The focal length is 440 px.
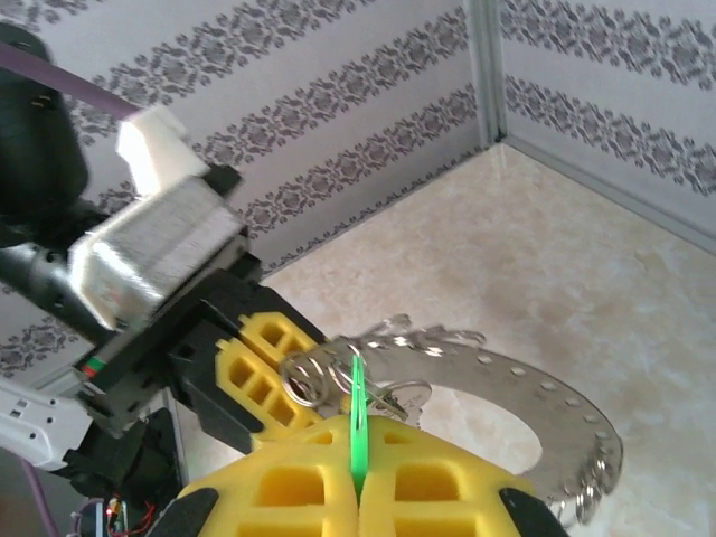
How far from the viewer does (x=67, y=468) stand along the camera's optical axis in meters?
0.443

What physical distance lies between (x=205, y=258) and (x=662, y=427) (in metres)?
0.484

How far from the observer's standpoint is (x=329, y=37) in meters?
0.657

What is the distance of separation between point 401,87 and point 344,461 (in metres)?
0.771

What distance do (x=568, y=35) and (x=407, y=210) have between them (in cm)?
35.0

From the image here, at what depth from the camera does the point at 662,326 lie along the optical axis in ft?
1.639

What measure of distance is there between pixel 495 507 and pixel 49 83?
0.192m

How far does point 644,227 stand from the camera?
0.598 metres

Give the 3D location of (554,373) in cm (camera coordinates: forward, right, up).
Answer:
(50.3, 22.5, -11.5)

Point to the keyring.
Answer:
(554, 406)

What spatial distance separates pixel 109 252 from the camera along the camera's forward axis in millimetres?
124

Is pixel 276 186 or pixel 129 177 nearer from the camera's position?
pixel 129 177

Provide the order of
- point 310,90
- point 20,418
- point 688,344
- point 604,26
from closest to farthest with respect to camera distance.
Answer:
point 20,418, point 688,344, point 604,26, point 310,90

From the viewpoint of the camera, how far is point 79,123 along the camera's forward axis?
0.583m

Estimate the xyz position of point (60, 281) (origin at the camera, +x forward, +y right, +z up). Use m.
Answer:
(0.199, -0.135, -0.004)

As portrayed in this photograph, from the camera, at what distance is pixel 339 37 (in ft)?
2.177

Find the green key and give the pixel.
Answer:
[356,413]

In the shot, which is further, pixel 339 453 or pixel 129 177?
pixel 129 177

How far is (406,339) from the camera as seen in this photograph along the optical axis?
0.151 m
